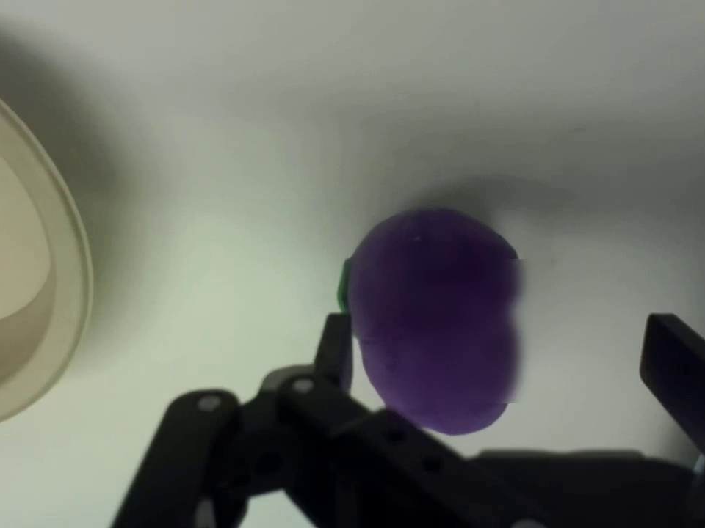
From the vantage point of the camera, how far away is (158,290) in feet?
0.822

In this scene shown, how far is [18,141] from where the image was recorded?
7.75 inches

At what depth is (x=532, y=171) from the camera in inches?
8.73

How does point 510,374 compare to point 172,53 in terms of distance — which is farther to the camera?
point 172,53

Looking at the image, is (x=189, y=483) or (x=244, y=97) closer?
(x=189, y=483)

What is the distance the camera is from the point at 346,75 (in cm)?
21.6

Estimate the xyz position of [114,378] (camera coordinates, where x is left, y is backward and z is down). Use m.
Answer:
(0.113, -0.266, 0.055)

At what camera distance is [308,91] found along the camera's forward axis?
219 millimetres

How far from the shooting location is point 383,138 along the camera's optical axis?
8.75 inches

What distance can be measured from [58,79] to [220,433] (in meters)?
0.187

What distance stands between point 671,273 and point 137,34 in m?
0.245

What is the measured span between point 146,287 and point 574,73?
20.5 cm

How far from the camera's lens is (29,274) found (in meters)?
0.252

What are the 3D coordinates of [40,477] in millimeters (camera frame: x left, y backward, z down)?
(160, -288, 110)

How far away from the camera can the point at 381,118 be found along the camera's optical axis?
0.721 ft

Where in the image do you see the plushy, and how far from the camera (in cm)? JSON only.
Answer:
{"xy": [430, 316], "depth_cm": 17.5}

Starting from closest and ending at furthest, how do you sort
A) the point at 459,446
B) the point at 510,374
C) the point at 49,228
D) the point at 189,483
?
1. the point at 189,483
2. the point at 510,374
3. the point at 49,228
4. the point at 459,446

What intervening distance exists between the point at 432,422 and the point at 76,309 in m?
0.142
